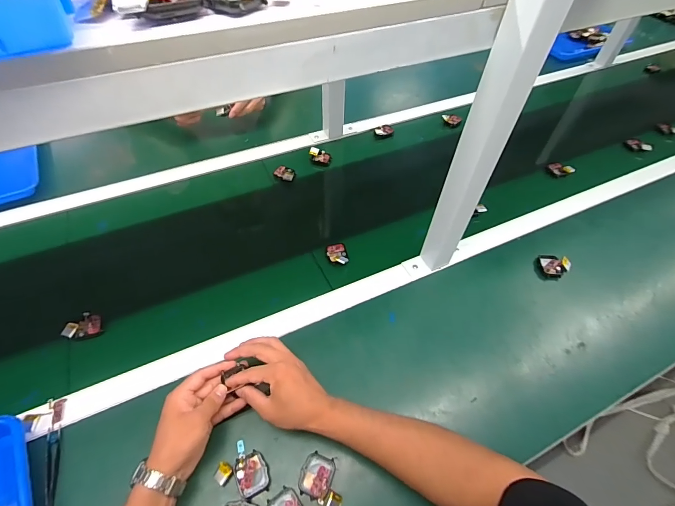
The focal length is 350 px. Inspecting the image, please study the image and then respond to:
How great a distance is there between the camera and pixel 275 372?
16.64 inches

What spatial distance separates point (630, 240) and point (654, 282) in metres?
0.08

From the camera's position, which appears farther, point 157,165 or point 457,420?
point 157,165

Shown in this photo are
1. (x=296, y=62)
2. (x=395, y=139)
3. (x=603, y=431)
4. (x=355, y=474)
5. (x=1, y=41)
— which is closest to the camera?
(x=1, y=41)

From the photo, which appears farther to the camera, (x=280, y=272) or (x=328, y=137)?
(x=328, y=137)

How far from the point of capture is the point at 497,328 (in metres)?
0.56

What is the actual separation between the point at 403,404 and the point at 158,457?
309 mm

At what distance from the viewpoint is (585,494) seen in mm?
974

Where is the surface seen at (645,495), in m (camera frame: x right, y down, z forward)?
(0.853, 0.672, 0.964)

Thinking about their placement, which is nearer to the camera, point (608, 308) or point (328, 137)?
point (608, 308)

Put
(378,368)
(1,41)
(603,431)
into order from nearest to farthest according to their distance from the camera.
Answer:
(1,41), (378,368), (603,431)

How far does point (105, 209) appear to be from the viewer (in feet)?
2.25

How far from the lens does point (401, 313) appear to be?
57.3 centimetres

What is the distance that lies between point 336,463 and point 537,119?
1306 millimetres

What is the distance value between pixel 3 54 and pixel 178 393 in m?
0.36

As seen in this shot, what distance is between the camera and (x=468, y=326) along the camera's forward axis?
1.858 feet

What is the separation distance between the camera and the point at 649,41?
1.16 metres

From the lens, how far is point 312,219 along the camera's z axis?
4.225ft

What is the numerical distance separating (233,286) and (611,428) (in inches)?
47.19

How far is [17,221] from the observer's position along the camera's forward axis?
703mm

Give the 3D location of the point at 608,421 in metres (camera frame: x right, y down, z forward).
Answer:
(0.828, 0.515, 1.063)

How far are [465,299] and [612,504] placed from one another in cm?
89.1

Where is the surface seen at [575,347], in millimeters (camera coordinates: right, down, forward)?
(367, 145, 536)
